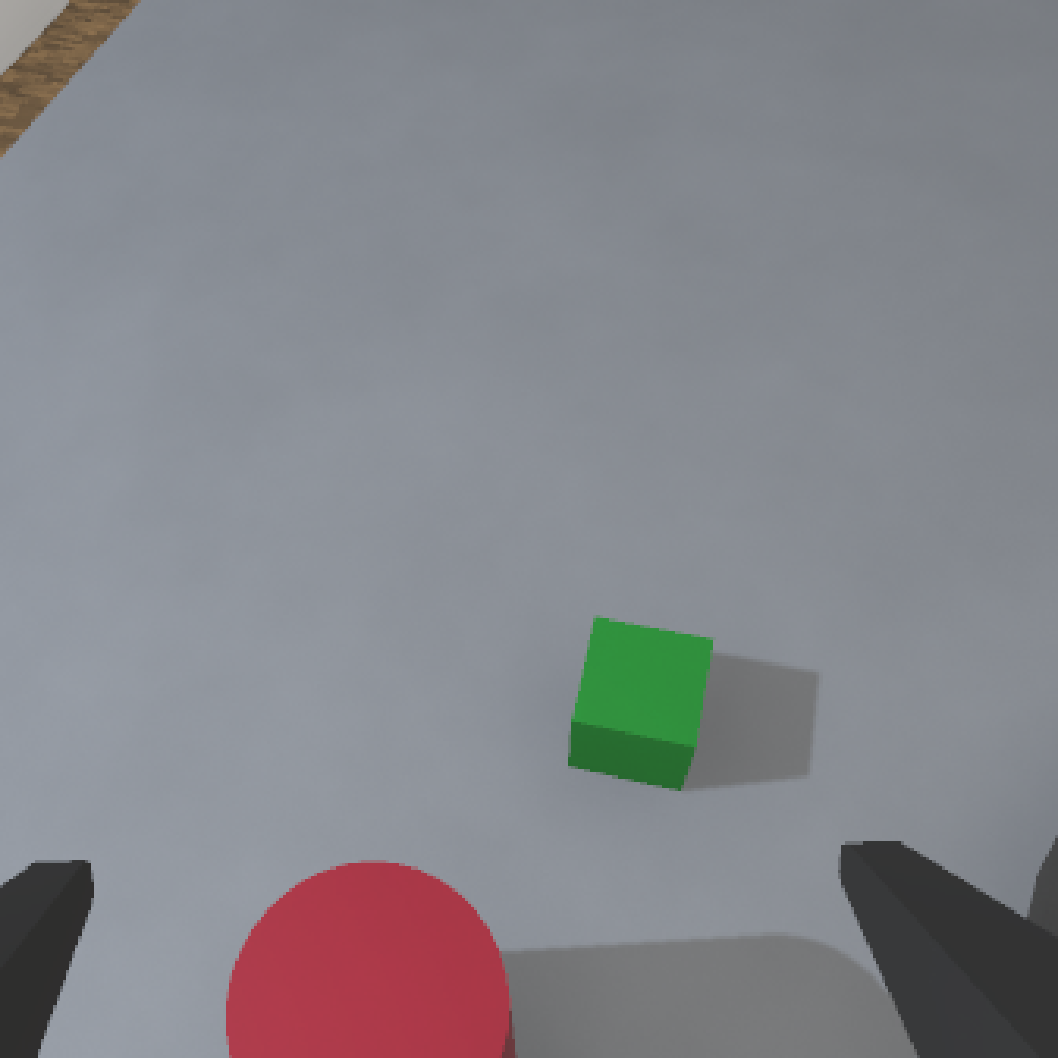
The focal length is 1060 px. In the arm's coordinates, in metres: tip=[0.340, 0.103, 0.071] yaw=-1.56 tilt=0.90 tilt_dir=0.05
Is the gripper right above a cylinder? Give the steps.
Cylinder: at (375, 1021)
Where the gripper would land if it went straight down: (484, 980)
Offset right in the image ≈ -0.018 m
Offset up in the image ≈ -0.006 m
Image right, in the arm's axes = (cos(yaw), sin(yaw)) = (cos(-1.56), sin(-1.56)) = (0.011, -1.000)
Image up, in the arm's axes = (-sin(yaw), cos(yaw)) = (1.000, 0.011)
Move = offset right * image right + offset up * image up = -0.018 * (0.011, -1.000) + (-0.006) * (1.000, 0.011) = (-0.006, 0.018) m
New position = tip + move = (0.340, 0.103) + (-0.006, 0.018) = (0.334, 0.121) m
Distance to move = sqrt((-0.006)^2 + 0.018^2) = 0.019 m
Lined up (within 0.02 m)? 0.019 < 0.02, so yes
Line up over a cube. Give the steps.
Cube: at (638, 704)
Where the gripper would land if it went straight down: (484, 980)
Offset right in the image ≈ 0.037 m
Offset up in the image ≈ 0.069 m
Image right, in the arm's axes = (cos(yaw), sin(yaw)) = (cos(-1.56), sin(-1.56)) = (0.011, -1.000)
Image up, in the arm's axes = (-sin(yaw), cos(yaw)) = (1.000, 0.011)
Move = offset right * image right + offset up * image up = 0.037 * (0.011, -1.000) + 0.069 * (1.000, 0.011) = (0.069, -0.036) m
New position = tip + move = (0.340, 0.103) + (0.069, -0.036) = (0.409, 0.067) m
Distance to move = sqrt(0.069^2 + (-0.036)^2) = 0.078 m
Already lined up (within 0.02 m)? 0.078 >= 0.02, so no
